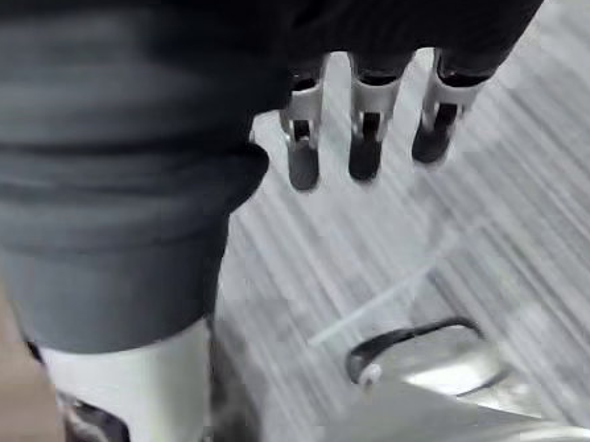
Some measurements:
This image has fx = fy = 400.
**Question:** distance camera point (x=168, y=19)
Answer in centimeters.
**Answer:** The distance from the camera to point (x=168, y=19) is 4.2 cm.

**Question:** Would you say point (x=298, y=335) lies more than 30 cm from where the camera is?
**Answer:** yes

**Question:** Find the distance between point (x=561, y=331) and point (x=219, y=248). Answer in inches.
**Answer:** The distance of point (x=561, y=331) from point (x=219, y=248) is about 22.7 in.

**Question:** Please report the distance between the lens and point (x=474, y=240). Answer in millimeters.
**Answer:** The camera is separated from point (x=474, y=240) by 558 mm.

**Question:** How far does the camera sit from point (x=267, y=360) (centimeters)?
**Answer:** The z-distance from the camera to point (x=267, y=360) is 61.1 cm.

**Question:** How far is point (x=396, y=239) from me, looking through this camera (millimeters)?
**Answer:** The camera is separated from point (x=396, y=239) by 594 mm.

